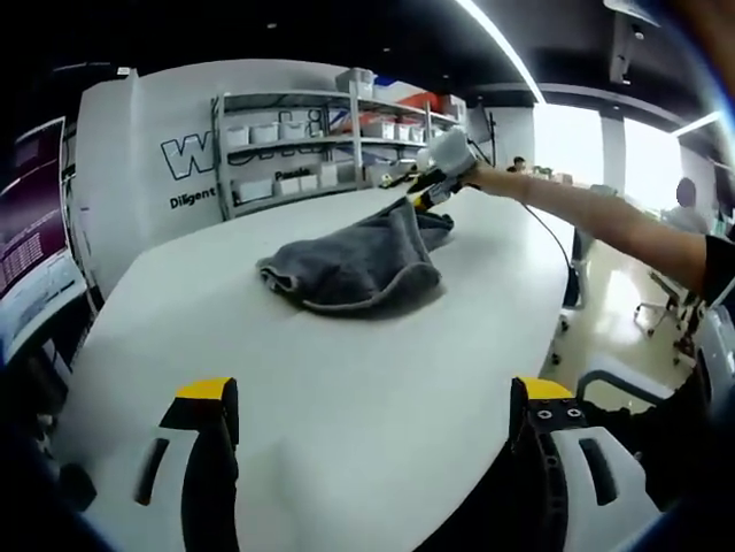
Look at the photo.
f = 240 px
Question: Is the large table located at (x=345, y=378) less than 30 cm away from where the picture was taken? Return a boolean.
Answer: True

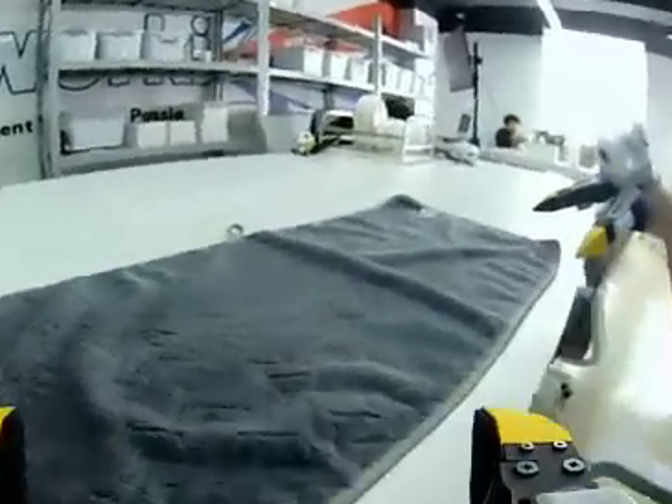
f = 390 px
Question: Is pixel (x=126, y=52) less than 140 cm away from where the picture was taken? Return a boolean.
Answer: False

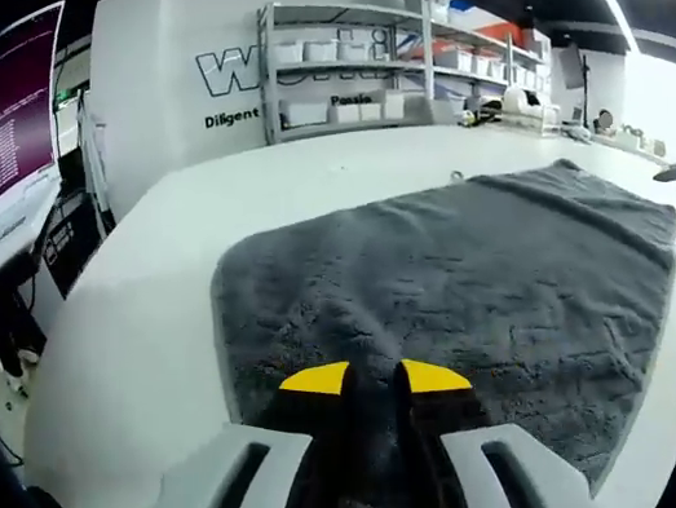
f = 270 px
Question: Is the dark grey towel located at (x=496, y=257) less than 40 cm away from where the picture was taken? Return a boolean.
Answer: True

